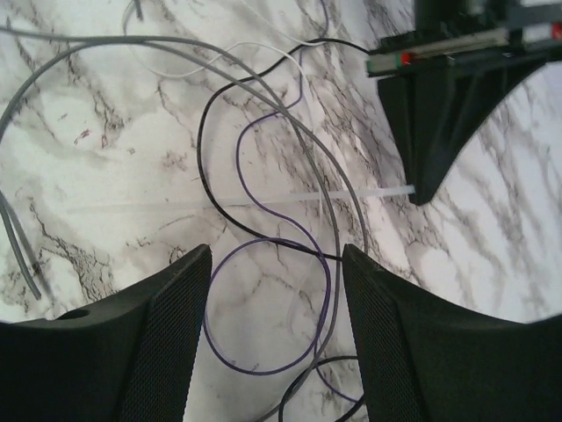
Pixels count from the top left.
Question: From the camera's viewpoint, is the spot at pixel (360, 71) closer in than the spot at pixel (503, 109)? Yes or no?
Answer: yes

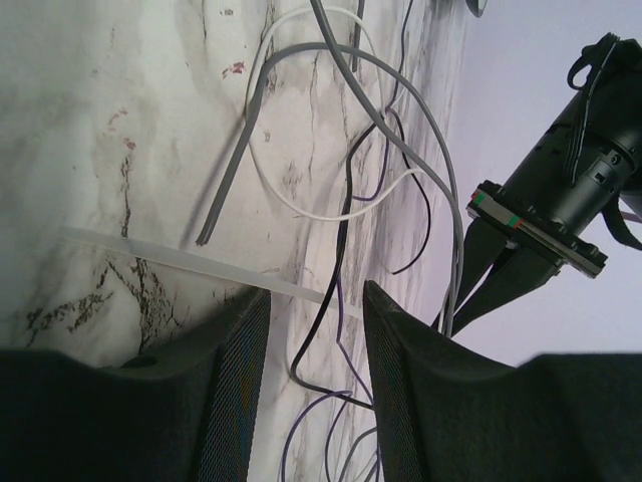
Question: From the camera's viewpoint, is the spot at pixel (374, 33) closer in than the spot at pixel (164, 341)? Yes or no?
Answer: no

